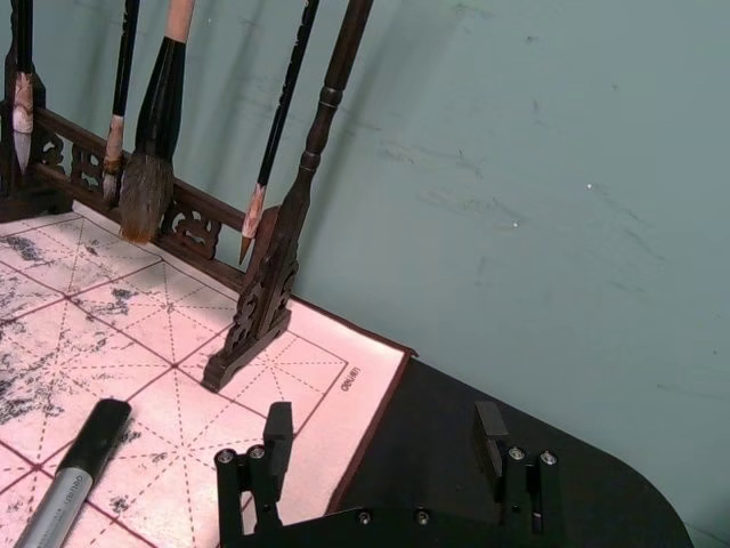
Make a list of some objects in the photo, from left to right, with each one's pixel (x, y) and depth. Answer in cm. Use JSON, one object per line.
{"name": "calligraphy brush", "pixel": [23, 95], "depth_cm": 32.5}
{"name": "dark wooden brush rack", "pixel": [65, 167], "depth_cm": 43.4}
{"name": "gray black marker", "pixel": [83, 464], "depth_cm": 21.8}
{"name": "white calligraphy practice mat", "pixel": [88, 315], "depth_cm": 32.4}
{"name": "calligraphy brush", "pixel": [114, 144], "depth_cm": 31.5}
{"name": "calligraphy brush", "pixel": [148, 177], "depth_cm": 29.5}

